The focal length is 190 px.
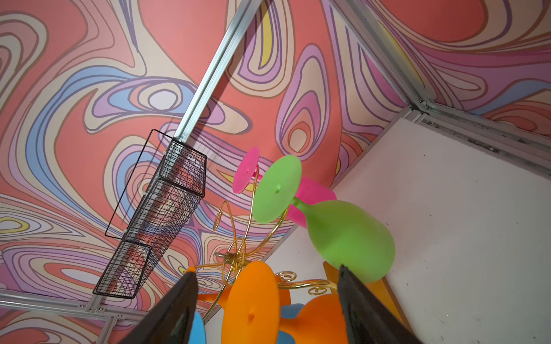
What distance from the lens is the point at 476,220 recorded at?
0.316 meters

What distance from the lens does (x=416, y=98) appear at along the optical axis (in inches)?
19.61

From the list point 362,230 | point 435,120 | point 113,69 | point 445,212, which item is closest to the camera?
point 362,230

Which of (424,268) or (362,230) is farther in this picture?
(424,268)

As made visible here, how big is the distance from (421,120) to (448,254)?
0.304 m

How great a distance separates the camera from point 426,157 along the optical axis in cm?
41.9

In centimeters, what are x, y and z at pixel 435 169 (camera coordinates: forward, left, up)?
(39.5, -35.2, 0.4)

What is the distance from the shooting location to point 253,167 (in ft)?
0.926

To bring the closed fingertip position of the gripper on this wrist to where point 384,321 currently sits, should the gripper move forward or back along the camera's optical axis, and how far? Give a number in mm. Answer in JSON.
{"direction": "back", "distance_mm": 33}

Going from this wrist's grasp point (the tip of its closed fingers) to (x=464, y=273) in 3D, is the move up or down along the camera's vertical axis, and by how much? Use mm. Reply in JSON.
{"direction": "down", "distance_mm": 99}

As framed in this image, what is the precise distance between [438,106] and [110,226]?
985mm

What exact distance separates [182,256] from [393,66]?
0.851m

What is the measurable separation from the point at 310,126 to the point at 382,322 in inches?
19.91

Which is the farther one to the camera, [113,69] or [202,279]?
[202,279]

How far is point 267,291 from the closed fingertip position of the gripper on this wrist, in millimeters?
61

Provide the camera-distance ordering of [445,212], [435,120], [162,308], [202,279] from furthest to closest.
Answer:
[202,279] > [435,120] > [445,212] > [162,308]

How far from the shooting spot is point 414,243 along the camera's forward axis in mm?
370

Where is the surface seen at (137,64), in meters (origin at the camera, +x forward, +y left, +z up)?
(0.412, 0.270, 0.216)

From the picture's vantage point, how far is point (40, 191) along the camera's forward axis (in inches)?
20.63

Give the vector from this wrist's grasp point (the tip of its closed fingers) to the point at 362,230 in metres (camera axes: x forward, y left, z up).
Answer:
(0.134, -0.118, -0.016)

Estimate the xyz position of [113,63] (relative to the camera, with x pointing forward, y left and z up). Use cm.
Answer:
(40.7, 31.7, 21.4)

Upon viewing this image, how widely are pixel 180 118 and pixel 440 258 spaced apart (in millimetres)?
596

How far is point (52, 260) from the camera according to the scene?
2.087 feet

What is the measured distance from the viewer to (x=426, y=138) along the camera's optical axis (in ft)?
1.422

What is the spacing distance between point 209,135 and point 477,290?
1.874ft

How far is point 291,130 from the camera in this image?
1.745 ft

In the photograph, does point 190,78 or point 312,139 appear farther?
point 312,139
